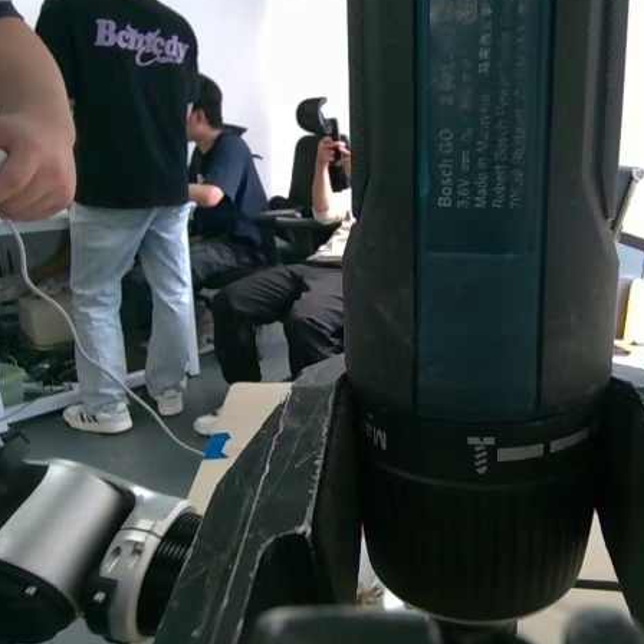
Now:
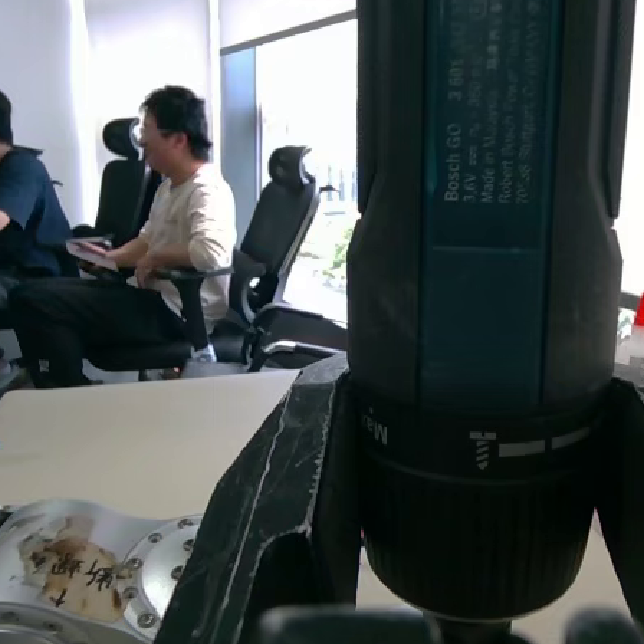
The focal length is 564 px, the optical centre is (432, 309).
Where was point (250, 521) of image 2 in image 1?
on the gripper
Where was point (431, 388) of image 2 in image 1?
on the gripper
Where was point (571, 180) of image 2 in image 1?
on the gripper
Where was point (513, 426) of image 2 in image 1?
on the gripper
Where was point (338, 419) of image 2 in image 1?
on the gripper
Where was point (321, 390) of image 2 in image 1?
on the gripper
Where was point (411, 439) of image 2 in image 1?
on the gripper
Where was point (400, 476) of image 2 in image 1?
on the gripper
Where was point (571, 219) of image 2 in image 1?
on the gripper
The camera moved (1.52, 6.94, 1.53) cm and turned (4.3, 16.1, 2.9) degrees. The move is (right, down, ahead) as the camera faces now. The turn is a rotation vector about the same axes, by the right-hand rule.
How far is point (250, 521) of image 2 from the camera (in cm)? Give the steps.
Match in image 1: it moves with the camera, so can't triangulate
Estimated depth ~ 5.8 cm
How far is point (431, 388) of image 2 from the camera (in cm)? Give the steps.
Match in image 1: it moves with the camera, so can't triangulate
Estimated depth ~ 6.8 cm
